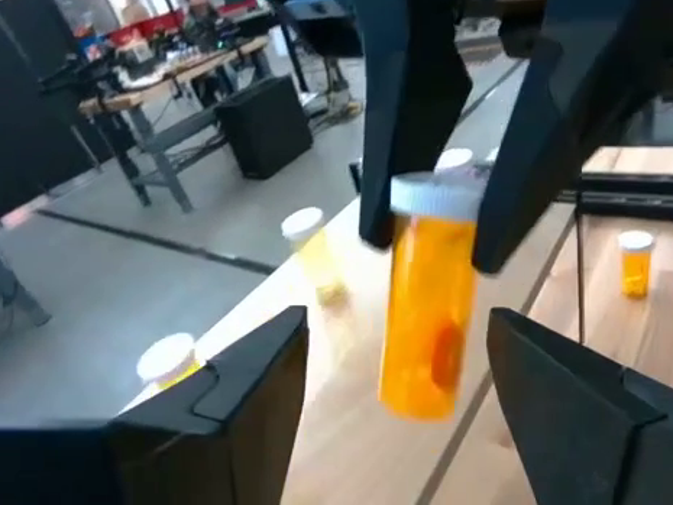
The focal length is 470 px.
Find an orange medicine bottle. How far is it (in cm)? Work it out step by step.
Location: (434, 198)
Edges: (389, 293), (473, 298)
Size in the image = sqrt((473 - 389)^2 + (298 - 293)^2) = 84 px
Actual size ≈ 1.7 cm
Distance = focal length * actual size / size in the image = 470 * 1.7 / 84 = 9.5 cm
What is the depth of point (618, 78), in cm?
9.4
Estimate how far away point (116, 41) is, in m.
3.383
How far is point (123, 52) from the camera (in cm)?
321.0
